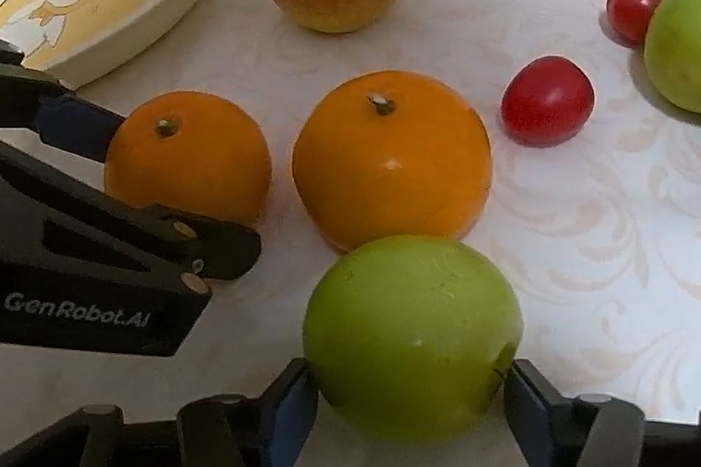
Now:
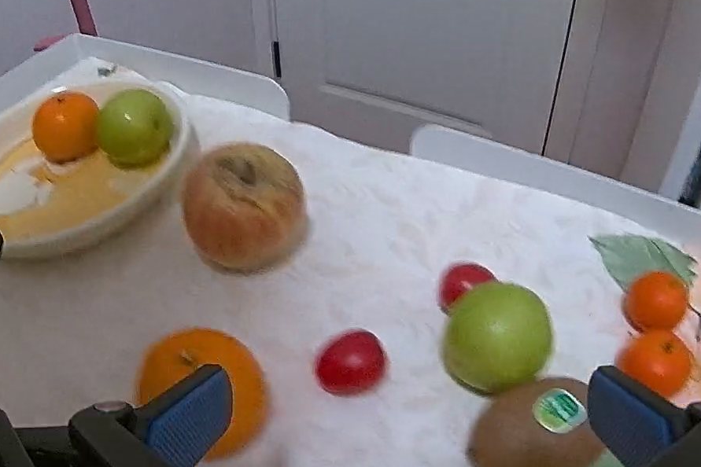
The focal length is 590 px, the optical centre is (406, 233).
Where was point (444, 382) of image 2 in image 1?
[652, 113]
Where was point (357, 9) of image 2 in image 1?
out of view
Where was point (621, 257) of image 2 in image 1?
out of view
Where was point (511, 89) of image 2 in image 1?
out of view
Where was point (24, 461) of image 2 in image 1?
on the gripper
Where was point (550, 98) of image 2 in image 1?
out of view
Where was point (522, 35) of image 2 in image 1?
out of view
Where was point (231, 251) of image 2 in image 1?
out of view
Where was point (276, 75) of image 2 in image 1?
out of view
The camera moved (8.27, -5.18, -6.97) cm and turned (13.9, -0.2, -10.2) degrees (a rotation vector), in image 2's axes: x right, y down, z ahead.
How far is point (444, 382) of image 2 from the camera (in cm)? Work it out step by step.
Match in image 1: (652, 113)
Lens distortion: too large to triangulate
Depth by eye ≈ 29.3 cm
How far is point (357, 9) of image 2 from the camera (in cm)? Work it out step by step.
Match in image 1: out of view, so can't triangulate
Depth by eye ≈ 135.3 cm
